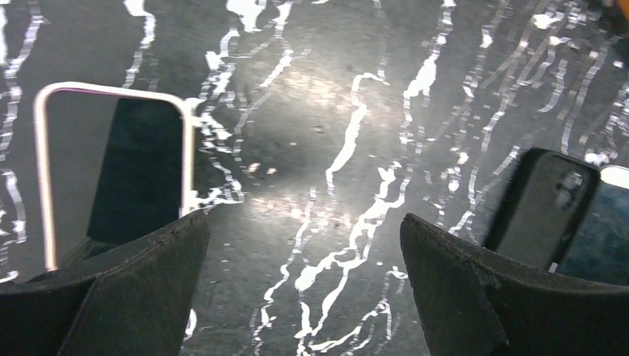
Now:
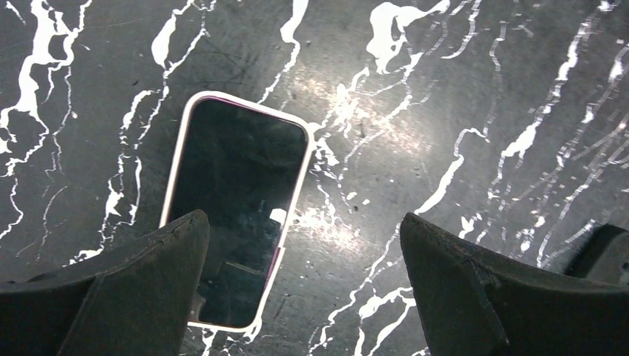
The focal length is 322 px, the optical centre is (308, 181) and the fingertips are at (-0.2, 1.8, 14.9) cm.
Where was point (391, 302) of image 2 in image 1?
[327, 269]
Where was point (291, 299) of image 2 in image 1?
[220, 285]
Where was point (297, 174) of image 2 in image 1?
[181, 156]
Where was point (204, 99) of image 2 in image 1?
[55, 92]
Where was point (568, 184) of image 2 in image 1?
[483, 114]
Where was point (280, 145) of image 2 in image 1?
[155, 128]
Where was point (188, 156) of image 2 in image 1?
[55, 157]
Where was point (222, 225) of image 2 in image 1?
[118, 221]
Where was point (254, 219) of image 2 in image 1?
[149, 211]
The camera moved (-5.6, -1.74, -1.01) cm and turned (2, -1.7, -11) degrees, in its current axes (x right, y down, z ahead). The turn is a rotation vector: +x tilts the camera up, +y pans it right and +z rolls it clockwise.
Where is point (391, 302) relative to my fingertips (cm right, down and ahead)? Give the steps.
In image 1: (327, 269)
Lens distortion: small
Without the rotation = (327, 269) rotated by (-2, 1.7, 11) degrees = (318, 284)
Shift in x = 318 - 391 = -73 px
Pixels from centre = 318 - 308 = 10 px
Depth = (focal length × move right - pixels from centre × move ahead) / shift = (322 × (-5.6) - 10 × (-1.01)) / (-73) = (-1803.2 - (-10.1)) / (-73) = -1793.1 / (-73) = 24.6 cm
Right of the camera = (x - centre x) × depth / focal length = (391 - 308) × 24.6 / 322 = 6.3 cm
Down from the camera = (y - centre y) × depth / focal length = (302 - 181) × 24.6 / 322 = 9.2 cm
From the fingertips = (right, down, depth) - fingertips = (6.3, 9.2, 24.6) - (-0.2, 1.8, 14.9) = (6.5, 7.4, 9.7) cm
Would the fingertips close on that exact spot? no
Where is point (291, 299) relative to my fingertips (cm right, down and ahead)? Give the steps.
In image 1: (220, 285)
Lens distortion: small
Without the rotation = (220, 285) rotated by (-2, 1.7, 11) degrees = (210, 279)
Shift in x = 210 - 291 = -81 px
Pixels from centre = 210 - 308 = -98 px
Depth = (focal length × move right - pixels from centre × move ahead) / shift = (322 × (-5.6) - (-98) × (-1.01)) / (-81) = (-1803.2 - 98.98) / (-81) = -1902.18 / (-81) = 23.5 cm
Right of the camera = (x - centre x) × depth / focal length = (291 - 308) × 23.5 / 322 = -1.2 cm
Down from the camera = (y - centre y) × depth / focal length = (299 - 181) × 23.5 / 322 = 8.6 cm
From the fingertips = (right, down, depth) - fingertips = (-1.2, 8.6, 23.5) - (-0.2, 1.8, 14.9) = (-1.0, 6.8, 8.6) cm
Would the fingertips close on that exact spot? no
